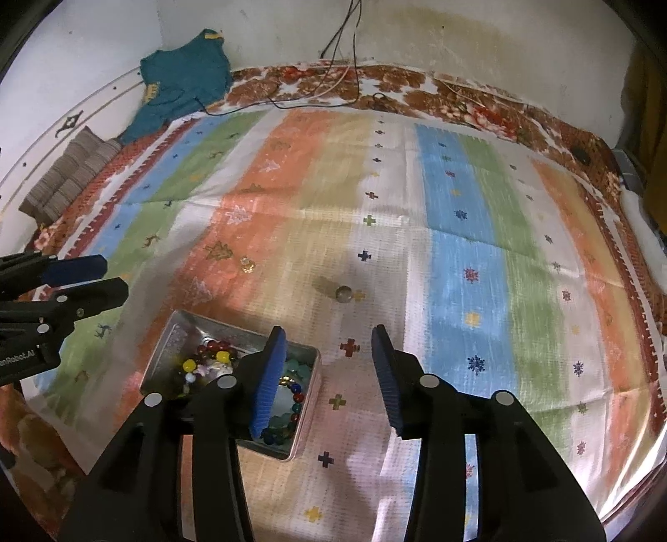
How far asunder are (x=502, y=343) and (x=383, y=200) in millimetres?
256

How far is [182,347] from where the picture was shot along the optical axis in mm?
214

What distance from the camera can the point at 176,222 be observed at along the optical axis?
347 mm

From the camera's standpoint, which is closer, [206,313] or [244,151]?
[206,313]

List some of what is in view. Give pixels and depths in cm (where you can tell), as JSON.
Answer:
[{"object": "tin", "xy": [175, 333], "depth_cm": 20.2}, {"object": "silver ring", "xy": [342, 292]}, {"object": "coloured bracelet", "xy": [291, 400]}]

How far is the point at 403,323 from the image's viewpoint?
10.22 inches

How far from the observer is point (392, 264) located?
304mm

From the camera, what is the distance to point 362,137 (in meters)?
0.48

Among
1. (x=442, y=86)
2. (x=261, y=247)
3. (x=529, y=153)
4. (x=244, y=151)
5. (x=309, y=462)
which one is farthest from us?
(x=442, y=86)

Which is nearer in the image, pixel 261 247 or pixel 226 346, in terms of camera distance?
pixel 226 346

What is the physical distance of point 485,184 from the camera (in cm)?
40.5

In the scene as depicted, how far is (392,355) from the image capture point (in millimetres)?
96

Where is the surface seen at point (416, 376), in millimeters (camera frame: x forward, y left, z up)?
(84, -30, -37)

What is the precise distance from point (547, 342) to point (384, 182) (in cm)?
34.3

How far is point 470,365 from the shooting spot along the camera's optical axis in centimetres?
23.0

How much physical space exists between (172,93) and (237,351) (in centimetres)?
93.4

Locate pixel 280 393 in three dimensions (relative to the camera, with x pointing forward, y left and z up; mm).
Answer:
(219, 49, -113)

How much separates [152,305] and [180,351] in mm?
100
